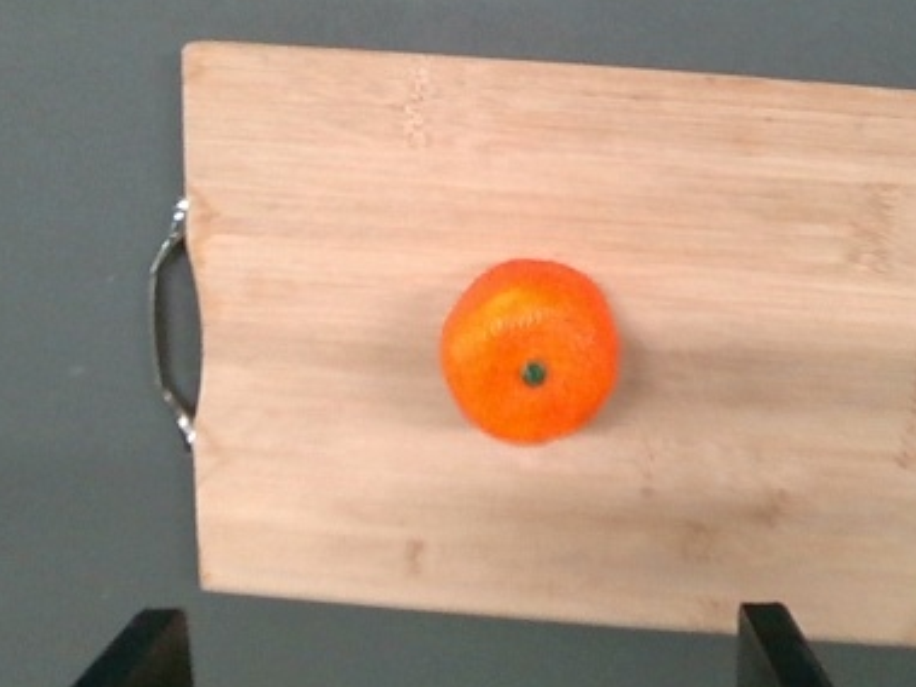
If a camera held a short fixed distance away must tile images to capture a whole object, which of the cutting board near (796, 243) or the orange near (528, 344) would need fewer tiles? the orange
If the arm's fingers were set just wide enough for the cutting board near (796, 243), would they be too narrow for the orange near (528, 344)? no
